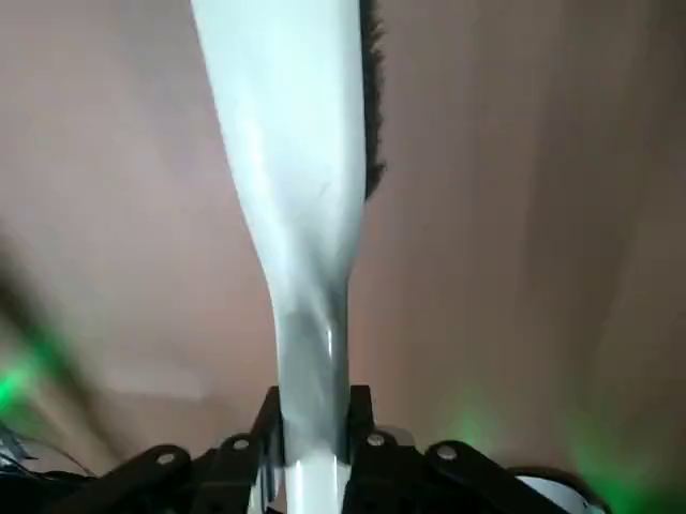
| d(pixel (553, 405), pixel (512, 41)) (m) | 0.364 |
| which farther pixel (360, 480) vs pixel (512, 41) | pixel (512, 41) |
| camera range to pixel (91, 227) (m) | 0.431 |
